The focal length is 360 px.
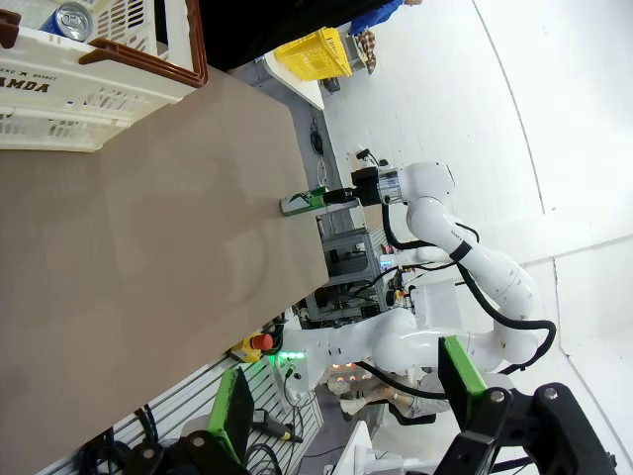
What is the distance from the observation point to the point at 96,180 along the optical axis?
40.7 centimetres

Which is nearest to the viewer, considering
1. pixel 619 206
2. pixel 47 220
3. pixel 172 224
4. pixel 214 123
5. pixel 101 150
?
pixel 47 220

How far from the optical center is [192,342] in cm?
52.6

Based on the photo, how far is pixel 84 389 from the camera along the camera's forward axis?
32.8cm

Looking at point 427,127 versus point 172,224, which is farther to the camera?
point 427,127

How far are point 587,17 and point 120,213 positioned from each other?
5.254 m

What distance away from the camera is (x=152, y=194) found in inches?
20.01

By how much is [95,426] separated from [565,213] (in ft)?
14.787

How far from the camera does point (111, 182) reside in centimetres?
43.1

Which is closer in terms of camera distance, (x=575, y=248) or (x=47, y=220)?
(x=47, y=220)

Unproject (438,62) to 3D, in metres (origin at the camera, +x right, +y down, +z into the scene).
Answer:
(1.510, -2.266, 3.918)

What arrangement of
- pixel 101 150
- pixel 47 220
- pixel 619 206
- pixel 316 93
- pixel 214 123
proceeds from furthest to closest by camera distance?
pixel 619 206 → pixel 316 93 → pixel 214 123 → pixel 101 150 → pixel 47 220

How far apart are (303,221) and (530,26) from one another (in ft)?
14.353

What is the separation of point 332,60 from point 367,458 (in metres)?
1.445

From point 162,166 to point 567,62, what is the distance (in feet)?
15.367

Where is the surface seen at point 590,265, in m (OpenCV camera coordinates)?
(3.226, 0.259, 3.360)

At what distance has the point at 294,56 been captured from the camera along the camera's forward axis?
3.732 ft

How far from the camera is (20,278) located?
0.929 feet

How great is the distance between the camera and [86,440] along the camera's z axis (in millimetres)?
304

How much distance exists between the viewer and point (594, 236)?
3.322 metres

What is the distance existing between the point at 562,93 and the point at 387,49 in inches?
90.81

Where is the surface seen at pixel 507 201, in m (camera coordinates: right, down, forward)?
(2.245, -0.502, 3.811)
